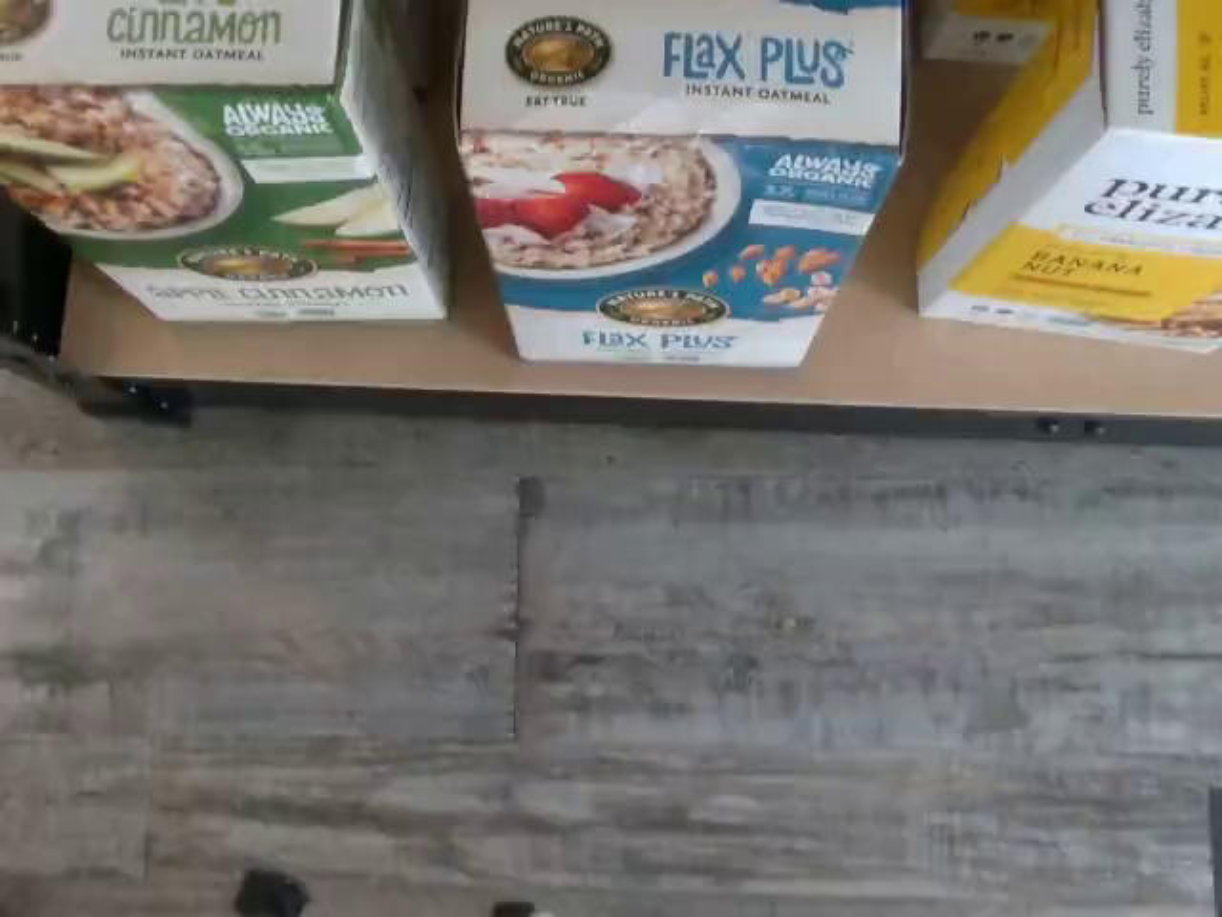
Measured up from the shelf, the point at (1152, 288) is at 82 millimetres.
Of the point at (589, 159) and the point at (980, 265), the point at (589, 159) is higher.
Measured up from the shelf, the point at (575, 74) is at 205 millimetres.
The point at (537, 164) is 192 millimetres above the shelf.
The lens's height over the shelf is 511 millimetres.
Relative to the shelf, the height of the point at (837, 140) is 206 millimetres.
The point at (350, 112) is 189 millimetres above the shelf.
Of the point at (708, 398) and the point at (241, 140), the point at (708, 398) is lower.
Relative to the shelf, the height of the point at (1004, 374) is 0 millimetres.
